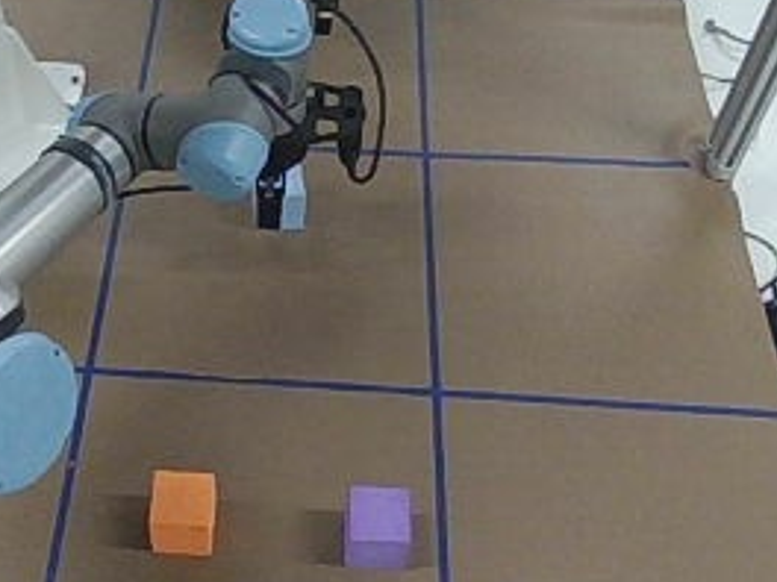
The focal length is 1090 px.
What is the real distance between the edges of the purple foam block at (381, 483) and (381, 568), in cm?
8.7
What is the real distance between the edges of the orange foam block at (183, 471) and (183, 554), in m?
0.085
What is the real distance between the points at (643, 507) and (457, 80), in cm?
70.8
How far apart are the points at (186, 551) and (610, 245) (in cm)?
67.7
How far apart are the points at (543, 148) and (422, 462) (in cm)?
54.1
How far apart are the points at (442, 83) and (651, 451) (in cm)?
64.1
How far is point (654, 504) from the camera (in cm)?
115.2
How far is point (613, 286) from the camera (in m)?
1.321
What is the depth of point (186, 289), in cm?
131.4
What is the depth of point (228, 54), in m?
1.005
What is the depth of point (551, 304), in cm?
130.5
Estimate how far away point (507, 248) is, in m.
1.360
